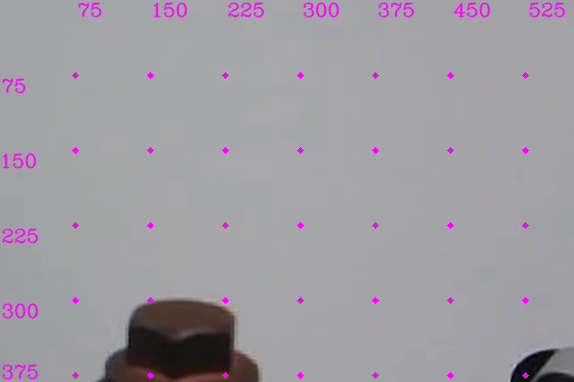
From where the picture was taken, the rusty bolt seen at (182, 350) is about 0.11 m away.
